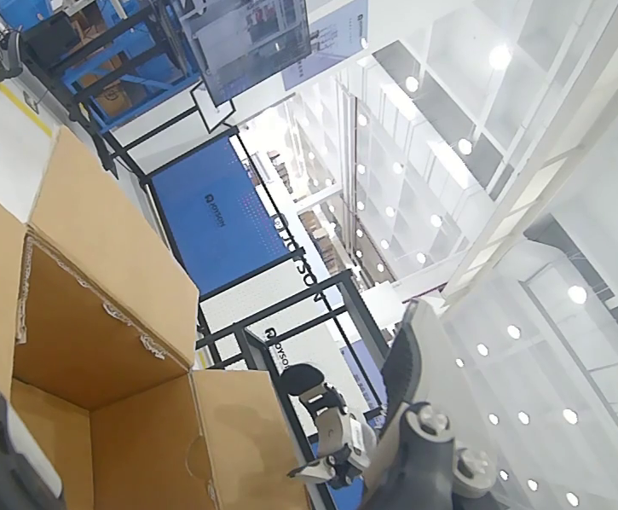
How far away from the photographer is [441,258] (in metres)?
7.68

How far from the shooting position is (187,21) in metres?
2.41

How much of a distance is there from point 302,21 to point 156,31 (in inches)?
38.79

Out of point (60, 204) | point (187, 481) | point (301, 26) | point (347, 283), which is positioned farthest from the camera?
point (301, 26)

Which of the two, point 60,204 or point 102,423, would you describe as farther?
point 102,423

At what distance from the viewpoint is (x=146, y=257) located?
43.9 cm

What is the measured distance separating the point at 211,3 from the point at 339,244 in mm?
5072

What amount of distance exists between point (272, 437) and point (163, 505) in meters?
0.15

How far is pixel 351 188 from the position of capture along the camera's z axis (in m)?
7.05

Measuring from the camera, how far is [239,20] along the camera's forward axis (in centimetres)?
261.3

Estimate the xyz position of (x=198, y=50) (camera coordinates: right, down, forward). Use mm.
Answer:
(-699, -1317, 2607)

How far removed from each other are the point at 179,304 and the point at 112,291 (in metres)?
0.15

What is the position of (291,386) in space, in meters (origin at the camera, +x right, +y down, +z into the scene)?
(-0.019, 0.161, 0.500)

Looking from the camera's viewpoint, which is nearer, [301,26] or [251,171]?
[301,26]

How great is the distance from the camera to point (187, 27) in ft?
8.00

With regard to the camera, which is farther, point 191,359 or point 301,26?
point 301,26

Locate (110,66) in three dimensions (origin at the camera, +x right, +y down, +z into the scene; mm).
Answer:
(-1352, -1327, 2673)

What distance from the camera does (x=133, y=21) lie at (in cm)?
235.6

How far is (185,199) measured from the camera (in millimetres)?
3667

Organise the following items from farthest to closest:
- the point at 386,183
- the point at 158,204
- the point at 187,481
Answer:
the point at 386,183 > the point at 158,204 > the point at 187,481

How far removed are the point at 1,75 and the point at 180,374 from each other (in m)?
2.28

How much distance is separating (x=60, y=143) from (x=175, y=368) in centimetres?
29.0

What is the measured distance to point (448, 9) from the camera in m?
4.13
